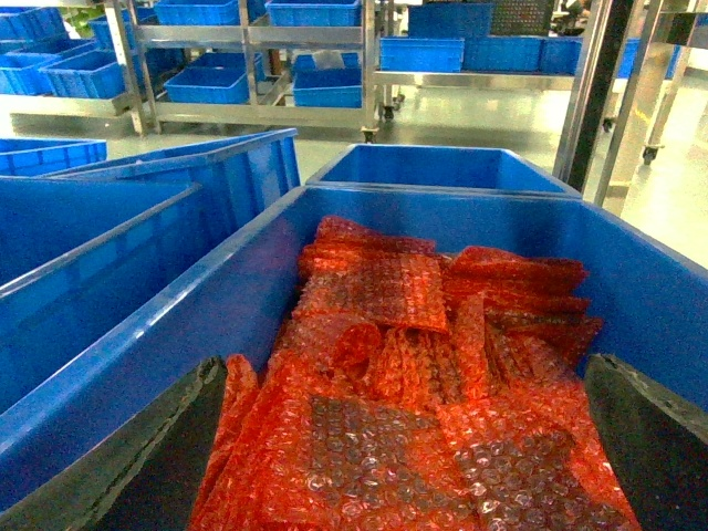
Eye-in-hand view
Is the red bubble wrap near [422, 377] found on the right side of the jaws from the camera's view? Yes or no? yes
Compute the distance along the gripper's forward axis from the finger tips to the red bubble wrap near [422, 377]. Something like 0.181 metres.
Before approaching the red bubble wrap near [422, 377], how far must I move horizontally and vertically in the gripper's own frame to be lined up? It's 0.036 metres right and 0.171 metres down in the gripper's frame.
